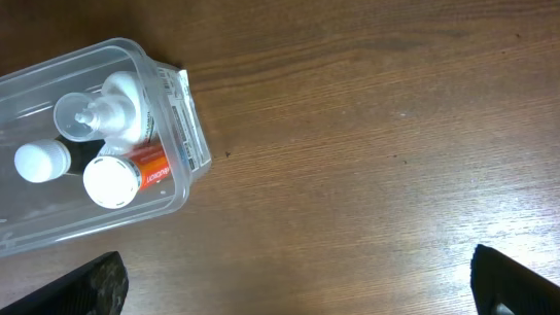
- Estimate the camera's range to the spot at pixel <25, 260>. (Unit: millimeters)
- 401 millimeters or so.
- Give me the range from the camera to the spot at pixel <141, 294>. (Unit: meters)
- Somewhere near 0.39 meters.
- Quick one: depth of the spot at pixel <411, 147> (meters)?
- Around 0.32 meters.
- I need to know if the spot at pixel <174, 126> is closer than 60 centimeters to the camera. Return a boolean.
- True
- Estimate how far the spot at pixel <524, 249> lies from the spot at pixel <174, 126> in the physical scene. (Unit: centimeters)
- That's roughly 35 centimeters.
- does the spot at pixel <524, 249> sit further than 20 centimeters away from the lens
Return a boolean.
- True
